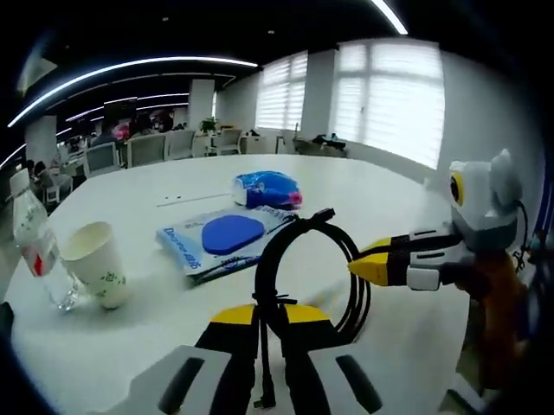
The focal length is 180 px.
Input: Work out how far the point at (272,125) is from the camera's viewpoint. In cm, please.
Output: 382 cm.
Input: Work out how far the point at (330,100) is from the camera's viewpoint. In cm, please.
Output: 239 cm.
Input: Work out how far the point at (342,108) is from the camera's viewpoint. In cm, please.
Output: 226 cm.
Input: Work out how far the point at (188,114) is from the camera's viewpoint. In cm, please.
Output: 482 cm.
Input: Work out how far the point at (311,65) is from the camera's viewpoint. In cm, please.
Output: 248 cm.
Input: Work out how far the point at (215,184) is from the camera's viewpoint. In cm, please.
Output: 54 cm.
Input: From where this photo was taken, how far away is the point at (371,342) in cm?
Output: 14 cm.
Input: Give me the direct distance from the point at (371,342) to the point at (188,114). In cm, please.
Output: 661 cm.
